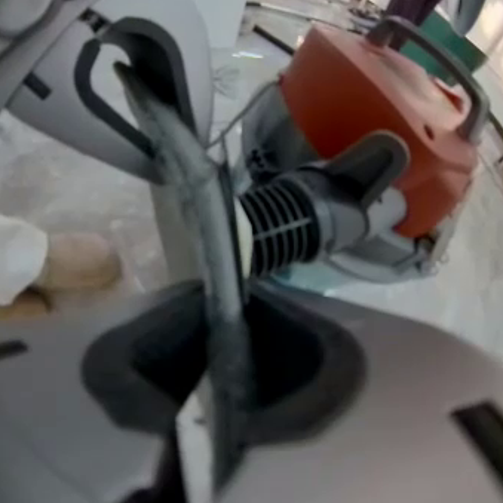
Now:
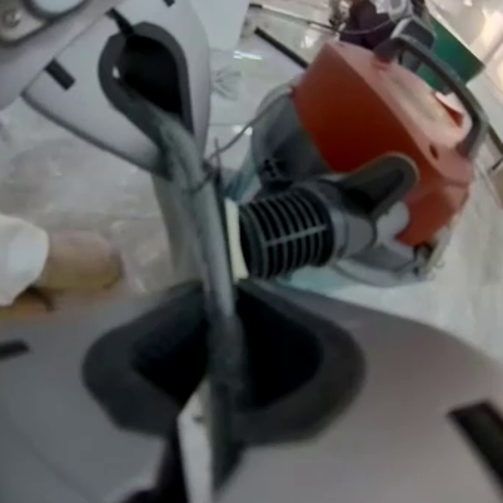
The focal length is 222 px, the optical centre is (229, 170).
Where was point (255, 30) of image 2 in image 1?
[254, 28]
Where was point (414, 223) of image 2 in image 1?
[412, 213]
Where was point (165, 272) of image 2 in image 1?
[162, 271]
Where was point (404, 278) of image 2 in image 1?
[405, 273]
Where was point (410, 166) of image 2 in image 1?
[399, 145]
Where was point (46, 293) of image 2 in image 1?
[46, 292]
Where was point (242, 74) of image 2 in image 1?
[241, 72]
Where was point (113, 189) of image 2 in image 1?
[112, 189]
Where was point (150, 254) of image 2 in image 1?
[147, 254]
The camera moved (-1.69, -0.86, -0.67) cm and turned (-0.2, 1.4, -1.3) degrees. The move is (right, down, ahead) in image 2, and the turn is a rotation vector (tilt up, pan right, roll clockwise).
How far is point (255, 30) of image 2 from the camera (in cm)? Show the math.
Same point in image 1: (254, 28)
Lens distortion: too large to triangulate
Depth by eye ≈ 115.9 cm
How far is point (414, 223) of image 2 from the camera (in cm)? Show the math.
Same point in image 1: (412, 213)
Lens distortion: too large to triangulate
Depth by eye ≈ 14.7 cm
